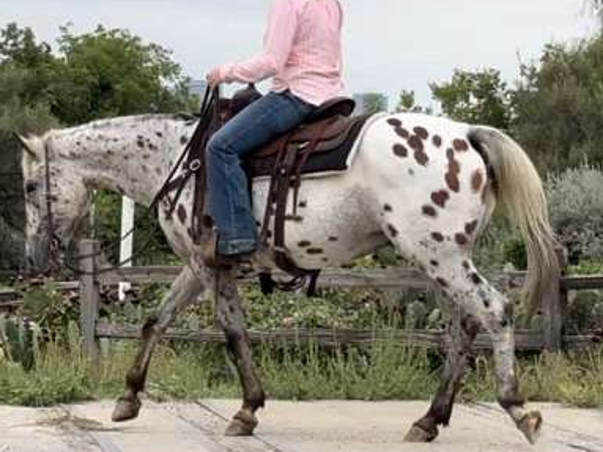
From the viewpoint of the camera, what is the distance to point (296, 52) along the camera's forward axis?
9.47 meters

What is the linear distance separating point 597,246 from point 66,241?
10188 mm

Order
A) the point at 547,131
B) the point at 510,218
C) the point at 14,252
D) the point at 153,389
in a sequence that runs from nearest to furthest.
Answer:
the point at 510,218 → the point at 153,389 → the point at 14,252 → the point at 547,131

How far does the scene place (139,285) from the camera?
13823 millimetres

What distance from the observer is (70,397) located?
36.2 feet

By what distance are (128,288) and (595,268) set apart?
197 inches

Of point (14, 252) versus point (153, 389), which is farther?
point (14, 252)

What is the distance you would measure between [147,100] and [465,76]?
48.9 feet

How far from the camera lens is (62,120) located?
62652 millimetres

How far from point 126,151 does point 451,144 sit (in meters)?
2.34

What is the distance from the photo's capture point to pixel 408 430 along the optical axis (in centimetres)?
956

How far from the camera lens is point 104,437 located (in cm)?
908

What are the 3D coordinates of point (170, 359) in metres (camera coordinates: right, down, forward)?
(-1.09, 1.12, 12.47)

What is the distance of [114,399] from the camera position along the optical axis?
11310mm

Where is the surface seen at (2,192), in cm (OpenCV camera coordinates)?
(-935, -103, 4652)

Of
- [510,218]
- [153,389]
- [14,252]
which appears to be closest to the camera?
[510,218]

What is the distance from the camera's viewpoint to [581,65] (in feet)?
197

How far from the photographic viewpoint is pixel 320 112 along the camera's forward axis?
949 cm

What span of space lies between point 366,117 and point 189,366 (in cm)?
376

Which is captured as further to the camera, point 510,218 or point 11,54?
point 11,54

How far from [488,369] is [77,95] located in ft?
179

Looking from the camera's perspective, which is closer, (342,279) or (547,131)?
(342,279)

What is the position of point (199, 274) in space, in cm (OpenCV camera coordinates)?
(-66, 32, 968)
